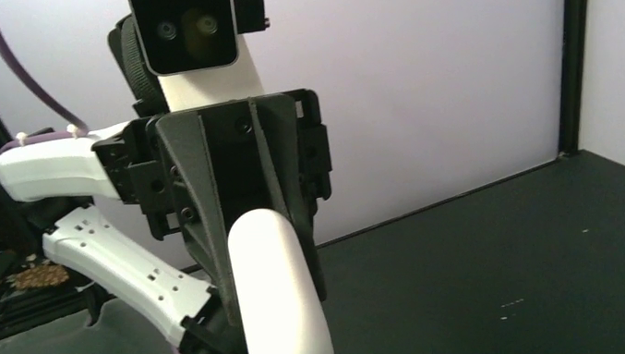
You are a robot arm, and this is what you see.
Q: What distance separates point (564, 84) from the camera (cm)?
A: 81.1
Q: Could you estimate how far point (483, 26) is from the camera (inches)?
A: 28.8
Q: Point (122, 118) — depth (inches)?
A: 25.4
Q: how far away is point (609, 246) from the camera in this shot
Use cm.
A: 58.4
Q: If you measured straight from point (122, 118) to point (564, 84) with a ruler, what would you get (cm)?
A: 84.8
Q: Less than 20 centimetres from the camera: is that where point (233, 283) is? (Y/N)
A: Y.
